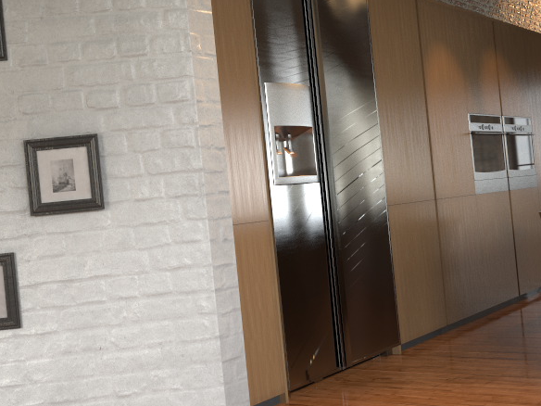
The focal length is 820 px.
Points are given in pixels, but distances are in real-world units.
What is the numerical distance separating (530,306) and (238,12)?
477 cm

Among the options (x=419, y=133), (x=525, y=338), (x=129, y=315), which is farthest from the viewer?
(x=419, y=133)

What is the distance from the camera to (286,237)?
17.8ft

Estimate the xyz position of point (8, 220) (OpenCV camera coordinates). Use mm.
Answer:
(-1178, 77, 3705)

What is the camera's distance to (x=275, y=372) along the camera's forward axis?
17.2 feet

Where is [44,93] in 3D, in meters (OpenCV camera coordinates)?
(-1.02, -0.50, 3.72)

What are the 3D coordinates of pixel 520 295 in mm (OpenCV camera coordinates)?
(2685, 991, 8813)

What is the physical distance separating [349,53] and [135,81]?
285cm

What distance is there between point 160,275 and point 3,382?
0.85 metres

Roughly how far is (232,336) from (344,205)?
238 centimetres

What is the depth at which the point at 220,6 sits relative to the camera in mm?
5098

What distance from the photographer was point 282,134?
5621mm

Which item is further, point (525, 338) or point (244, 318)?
point (525, 338)

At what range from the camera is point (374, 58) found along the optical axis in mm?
6593

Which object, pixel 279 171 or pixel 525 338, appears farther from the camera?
pixel 525 338

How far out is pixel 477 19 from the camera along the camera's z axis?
27.4ft

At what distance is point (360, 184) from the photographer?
6.24m

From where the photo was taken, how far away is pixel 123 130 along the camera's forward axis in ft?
12.3

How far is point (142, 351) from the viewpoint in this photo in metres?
3.74

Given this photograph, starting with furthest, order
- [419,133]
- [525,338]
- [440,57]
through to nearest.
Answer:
1. [440,57]
2. [419,133]
3. [525,338]

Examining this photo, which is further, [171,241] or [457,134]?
[457,134]

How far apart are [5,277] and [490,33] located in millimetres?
6380

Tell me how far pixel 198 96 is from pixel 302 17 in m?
2.24
